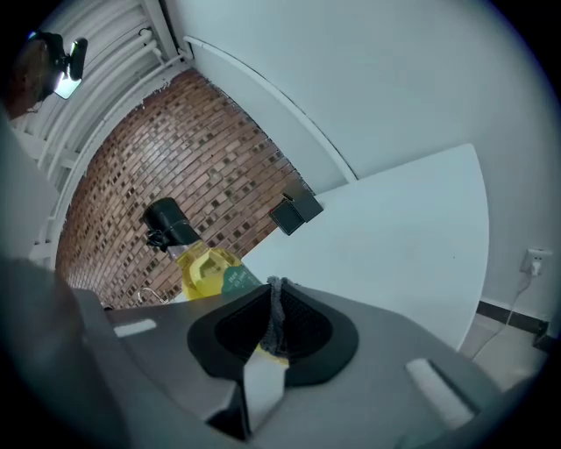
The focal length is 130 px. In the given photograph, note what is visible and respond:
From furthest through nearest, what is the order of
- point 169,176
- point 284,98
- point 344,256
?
1. point 169,176
2. point 284,98
3. point 344,256

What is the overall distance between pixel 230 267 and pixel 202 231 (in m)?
0.796

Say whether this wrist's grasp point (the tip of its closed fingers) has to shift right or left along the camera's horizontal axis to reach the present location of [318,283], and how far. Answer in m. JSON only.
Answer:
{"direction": "right", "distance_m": 0.069}

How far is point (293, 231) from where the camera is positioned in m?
0.489

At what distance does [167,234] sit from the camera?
8.1 centimetres

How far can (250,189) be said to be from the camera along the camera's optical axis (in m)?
0.802

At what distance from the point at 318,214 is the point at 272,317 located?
40.5 centimetres

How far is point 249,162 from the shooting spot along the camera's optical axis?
791mm

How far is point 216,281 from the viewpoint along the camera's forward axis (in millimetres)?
82

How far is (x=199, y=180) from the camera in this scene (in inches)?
29.02

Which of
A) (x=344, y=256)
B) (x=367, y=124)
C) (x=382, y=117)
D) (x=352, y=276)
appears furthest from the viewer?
(x=367, y=124)

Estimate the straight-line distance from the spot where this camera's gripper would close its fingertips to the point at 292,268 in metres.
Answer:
0.187

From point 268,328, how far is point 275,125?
2.741ft

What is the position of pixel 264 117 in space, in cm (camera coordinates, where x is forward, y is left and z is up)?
(66.7, 8.9, 61.0)

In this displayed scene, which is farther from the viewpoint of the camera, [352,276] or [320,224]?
[320,224]

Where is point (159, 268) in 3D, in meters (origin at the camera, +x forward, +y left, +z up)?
(0.697, 0.821, -0.332)

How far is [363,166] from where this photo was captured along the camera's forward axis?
0.419 metres

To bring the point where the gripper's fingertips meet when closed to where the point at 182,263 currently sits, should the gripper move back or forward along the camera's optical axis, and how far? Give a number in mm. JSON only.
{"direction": "back", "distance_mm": 22}

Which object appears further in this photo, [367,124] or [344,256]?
[367,124]

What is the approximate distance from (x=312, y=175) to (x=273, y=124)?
0.375 meters

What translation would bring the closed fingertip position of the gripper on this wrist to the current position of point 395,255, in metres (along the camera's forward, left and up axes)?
(0.022, -0.149, 0.010)

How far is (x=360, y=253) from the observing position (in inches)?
7.06

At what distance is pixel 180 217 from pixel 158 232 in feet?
0.069

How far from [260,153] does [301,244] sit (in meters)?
0.694

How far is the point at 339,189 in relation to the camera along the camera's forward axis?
523 mm

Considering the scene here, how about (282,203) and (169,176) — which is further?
(169,176)

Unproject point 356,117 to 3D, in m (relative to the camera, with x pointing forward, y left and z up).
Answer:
(0.308, -0.234, 0.312)
